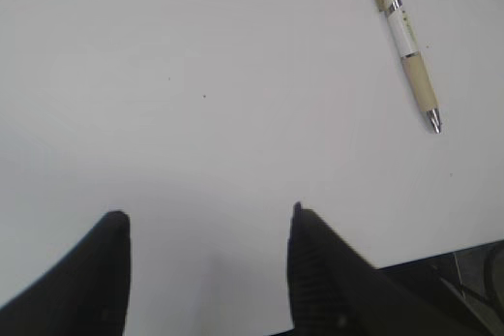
Query: Left or right of the claw is the cream pen?
Result: right
Query: What's the forward offset of the cream pen from the fingertips along the tool axis? Answer in cm.
Result: 22.0
